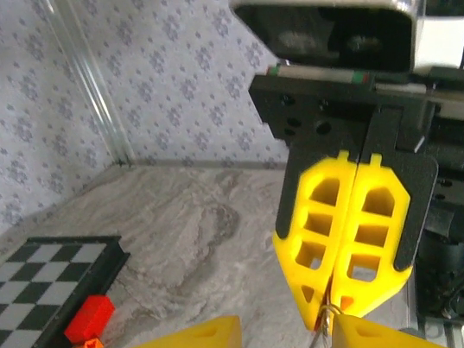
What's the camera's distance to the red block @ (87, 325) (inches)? It's 17.1 inches away.
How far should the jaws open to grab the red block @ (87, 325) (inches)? 1.6 inches wide.
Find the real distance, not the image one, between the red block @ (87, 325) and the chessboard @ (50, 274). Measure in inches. Estimated: 5.1 inches.
